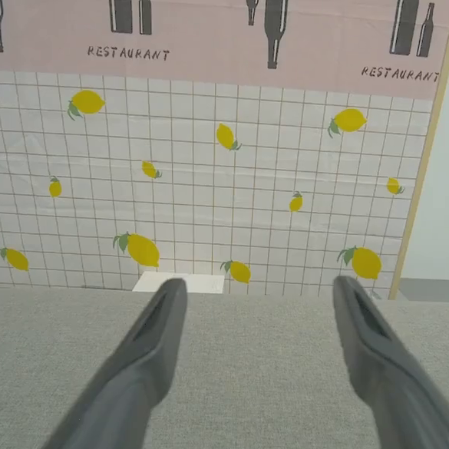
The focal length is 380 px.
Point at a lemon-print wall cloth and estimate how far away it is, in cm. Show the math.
Location: (242, 183)
Opposite edges: (152, 269), (159, 80)
Size in the image = √((159 - 152)² + (269 - 80)²) = 189 px
Real size ≈ 47.3 cm
Distance = focal length × real size / size in the image = 380 × 47.3 / 189 = 95.1 cm
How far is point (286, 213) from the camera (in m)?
0.969
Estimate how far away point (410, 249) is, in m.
1.186
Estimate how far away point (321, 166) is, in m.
0.916
